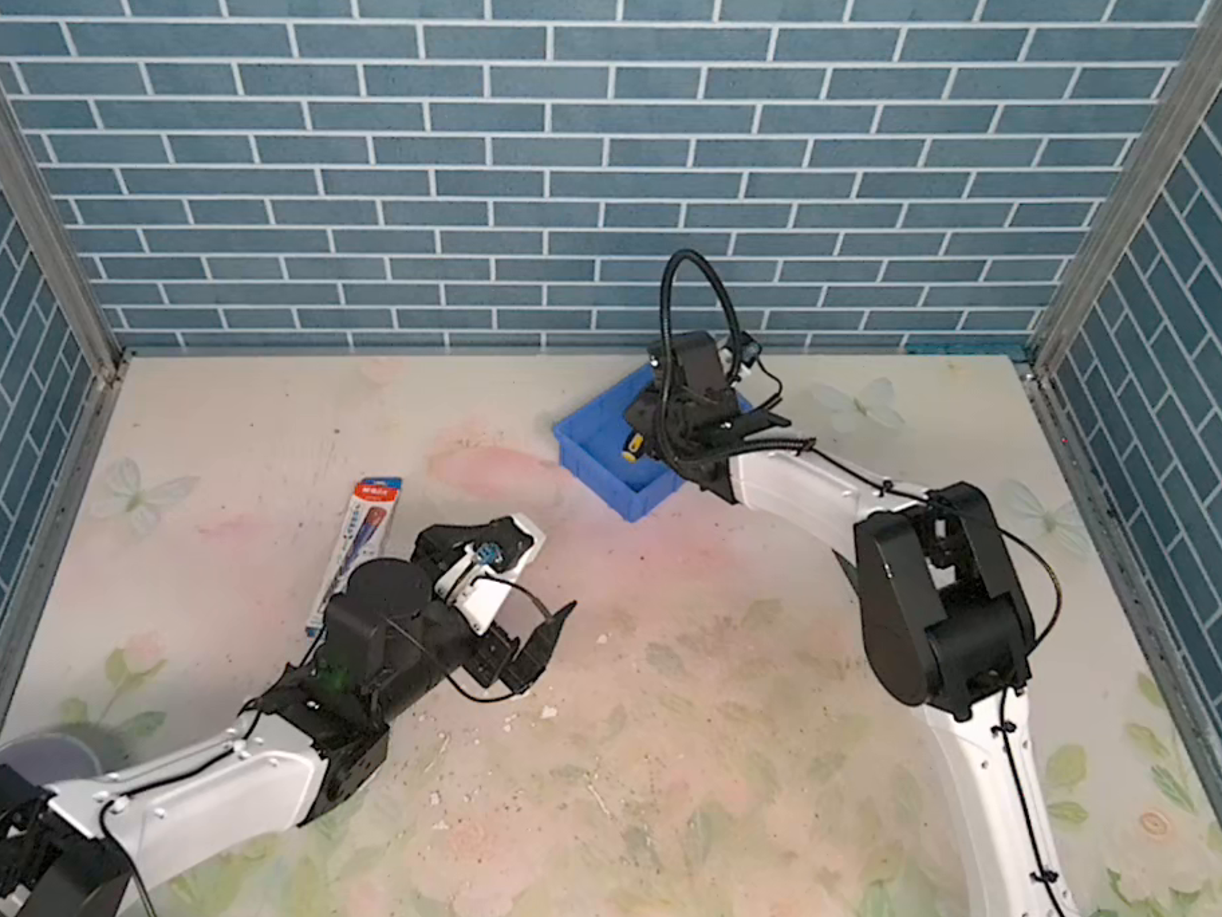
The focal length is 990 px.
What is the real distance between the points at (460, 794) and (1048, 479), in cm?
75.0
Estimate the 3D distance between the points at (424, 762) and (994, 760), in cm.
49.0
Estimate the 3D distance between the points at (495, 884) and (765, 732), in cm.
28.3
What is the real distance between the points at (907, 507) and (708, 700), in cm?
36.7
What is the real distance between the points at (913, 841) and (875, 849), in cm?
3.5
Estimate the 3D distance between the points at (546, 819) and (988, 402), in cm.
74.3
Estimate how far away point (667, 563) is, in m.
1.042
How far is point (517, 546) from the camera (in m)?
0.707
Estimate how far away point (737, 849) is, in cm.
86.1
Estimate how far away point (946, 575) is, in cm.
68.3
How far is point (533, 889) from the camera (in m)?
0.837
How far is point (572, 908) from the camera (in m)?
0.828
